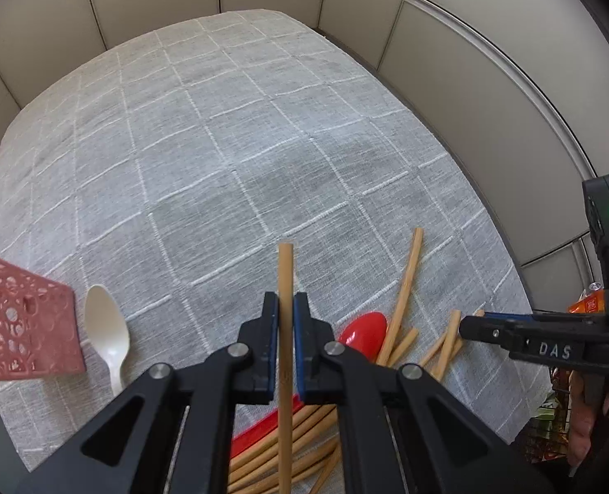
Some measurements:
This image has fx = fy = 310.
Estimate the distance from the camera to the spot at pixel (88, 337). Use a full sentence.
The distance between the camera and the spot at pixel (88, 337) comes out to 114 mm.
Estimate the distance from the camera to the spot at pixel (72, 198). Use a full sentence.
The distance between the camera and the spot at pixel (72, 198) comes out to 154 mm.
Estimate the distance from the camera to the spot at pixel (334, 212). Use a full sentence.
The distance between the camera and the spot at pixel (334, 212) comes out to 183 mm.
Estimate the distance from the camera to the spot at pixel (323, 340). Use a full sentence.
The distance between the camera and the spot at pixel (323, 340) comes out to 79 mm.
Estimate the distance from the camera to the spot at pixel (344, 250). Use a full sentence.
The distance between the camera and the spot at pixel (344, 250) comes out to 176 mm.
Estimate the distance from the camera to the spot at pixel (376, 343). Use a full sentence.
The distance between the camera and the spot at pixel (376, 343) comes out to 152 mm.
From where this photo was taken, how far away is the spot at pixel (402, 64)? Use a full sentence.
The camera sees the spot at pixel (402, 64) at a depth of 556 mm.
